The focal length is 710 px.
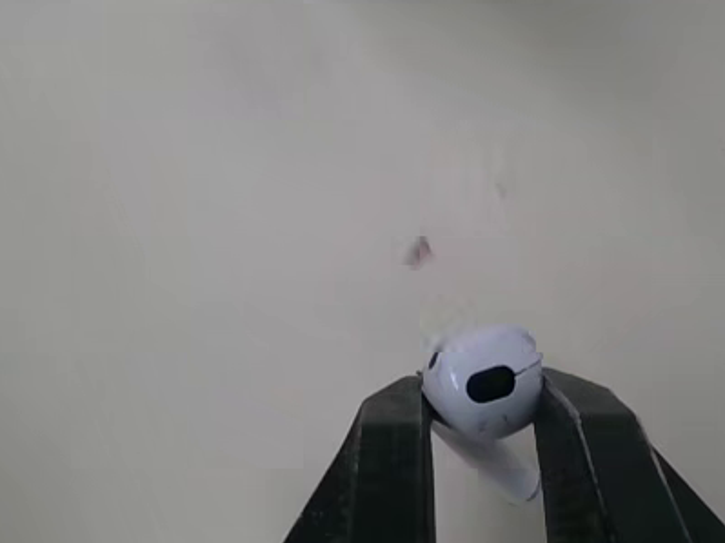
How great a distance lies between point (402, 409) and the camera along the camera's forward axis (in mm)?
83

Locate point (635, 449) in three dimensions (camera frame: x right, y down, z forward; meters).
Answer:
(0.028, 0.018, 0.070)

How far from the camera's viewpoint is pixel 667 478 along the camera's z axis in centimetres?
6.8

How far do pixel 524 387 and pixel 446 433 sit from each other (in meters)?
0.013

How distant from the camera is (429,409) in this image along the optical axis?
0.093 metres

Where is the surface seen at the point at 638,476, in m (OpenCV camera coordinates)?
(0.027, 0.020, 0.067)

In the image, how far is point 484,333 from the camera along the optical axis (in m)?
0.093

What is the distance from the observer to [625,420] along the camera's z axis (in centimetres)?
7.5

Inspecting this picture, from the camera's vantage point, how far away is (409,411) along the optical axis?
0.082m

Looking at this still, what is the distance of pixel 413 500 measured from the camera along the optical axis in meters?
0.067

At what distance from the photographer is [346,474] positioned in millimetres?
73

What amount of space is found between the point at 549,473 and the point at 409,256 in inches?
2.72

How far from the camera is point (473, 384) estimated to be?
0.294 feet

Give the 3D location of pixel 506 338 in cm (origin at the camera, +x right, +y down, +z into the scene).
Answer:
(1.9, 0.9, 9.2)
